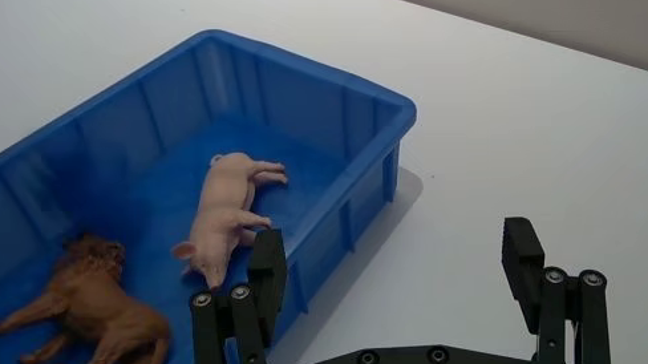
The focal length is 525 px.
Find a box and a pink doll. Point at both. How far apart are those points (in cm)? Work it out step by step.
Box: pixel (369, 112), depth ≈ 33.4 cm
Pink doll: pixel (228, 205), depth ≈ 31.3 cm
Difference in the image plane ≈ 10.1 cm
Depth difference = 33.4 - 31.3 = 2.1 cm
Distance = √(difference in the image plane² + depth difference²) = √(10.1² + 2.1²) = 10.3 cm
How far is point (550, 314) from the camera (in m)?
0.14
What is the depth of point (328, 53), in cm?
48.9
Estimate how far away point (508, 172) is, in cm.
37.2
